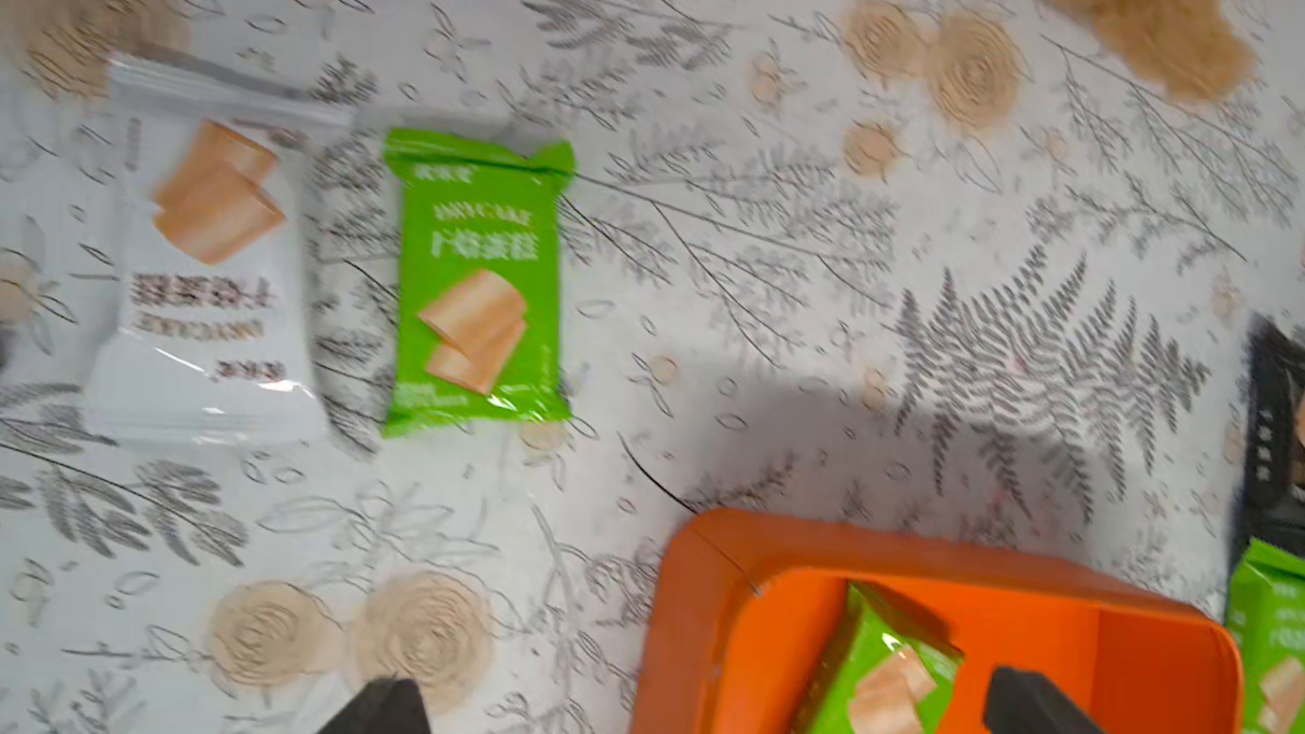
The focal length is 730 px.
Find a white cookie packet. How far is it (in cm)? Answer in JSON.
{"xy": [202, 373], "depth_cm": 18.6}
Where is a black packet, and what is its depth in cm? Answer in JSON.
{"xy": [1293, 498], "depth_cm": 31.0}
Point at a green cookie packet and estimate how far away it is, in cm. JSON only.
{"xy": [1278, 602], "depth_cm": 30.9}
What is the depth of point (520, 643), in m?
0.222
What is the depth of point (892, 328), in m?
0.269
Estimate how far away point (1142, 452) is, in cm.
30.6
